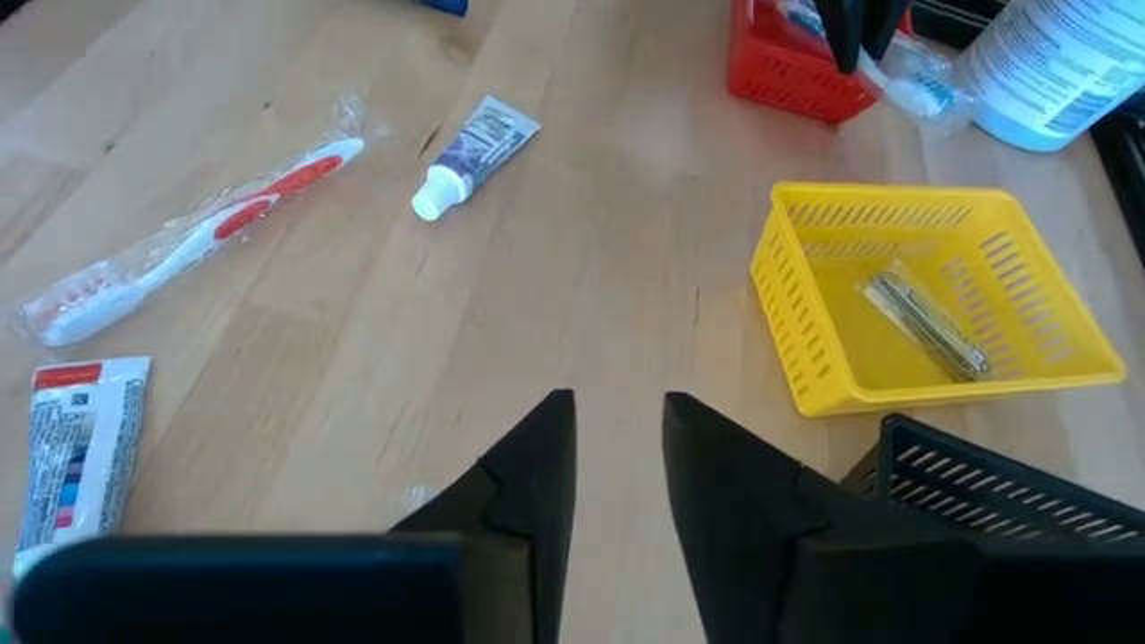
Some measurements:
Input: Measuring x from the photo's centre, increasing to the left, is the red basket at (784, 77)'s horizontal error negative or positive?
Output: negative
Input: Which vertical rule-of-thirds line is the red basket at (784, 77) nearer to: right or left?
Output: right
